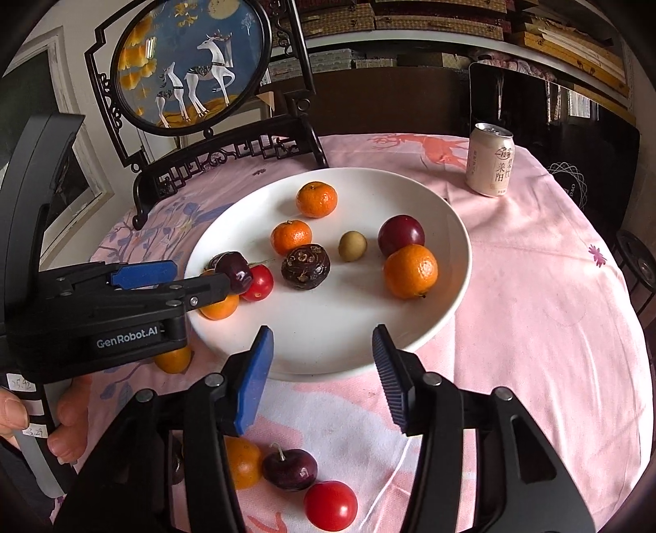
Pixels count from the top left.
Which piece, right or left, would the orange fruit near (411, 269) land in if the picture were sliced top to bottom at a point between the red tomato near (260, 287) and the orange fruit near (411, 269)?
Answer:
right
If you cropped inward from the left edge of this photo, which would be cut off first, the orange fruit near (411, 269) or the dark patterned fruit near (306, 265)?
Answer:
the dark patterned fruit
